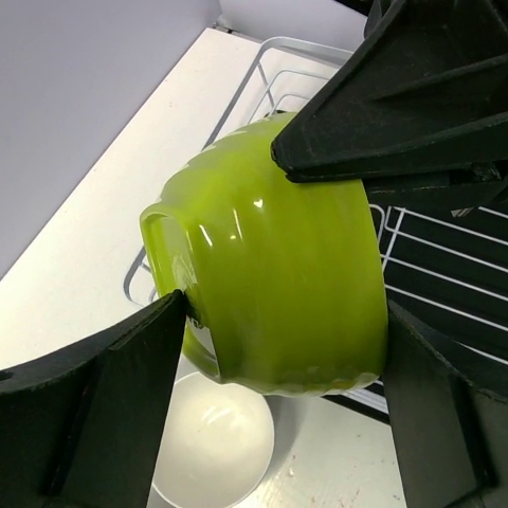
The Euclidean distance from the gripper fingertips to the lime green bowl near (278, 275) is 3.9cm.
